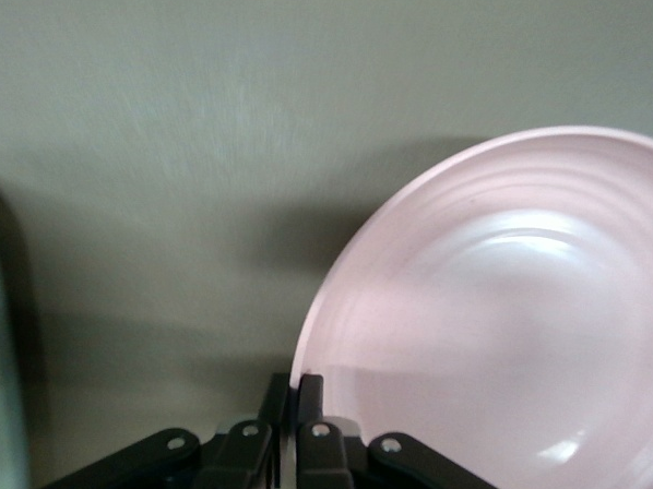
how far apart the surface at (15, 36) and the pink plate at pixel (495, 315)
=> About 9.1 in, straight-line.
Checking: how far is the pink plate at pixel (495, 315) from my camera right now?
=> Maybe 7.2 in.
what is distance of the surface at (275, 207) to the camera
=> 7.2 in.
What's the distance to the surface at (131, 394) from the camera position?
=> Estimated at 7.7 in.
Camera-to-surface at (15, 36) range?
=> Roughly 6.8 in.
